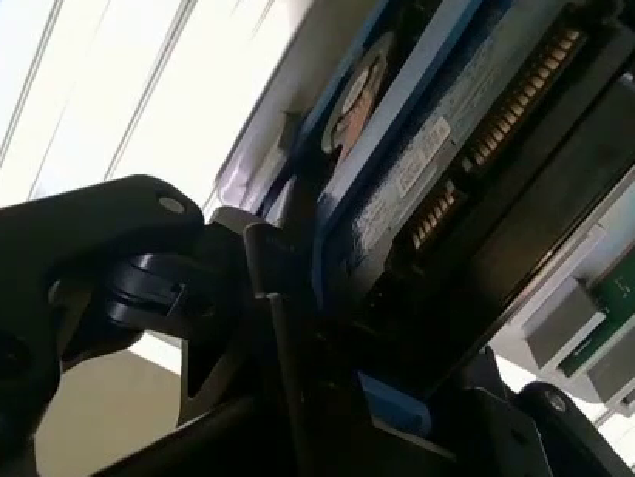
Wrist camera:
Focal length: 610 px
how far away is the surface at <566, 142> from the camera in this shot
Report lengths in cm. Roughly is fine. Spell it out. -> Nine centimetres
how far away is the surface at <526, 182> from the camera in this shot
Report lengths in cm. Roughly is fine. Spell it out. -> Ten centimetres
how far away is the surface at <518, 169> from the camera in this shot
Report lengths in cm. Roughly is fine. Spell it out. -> Ten centimetres
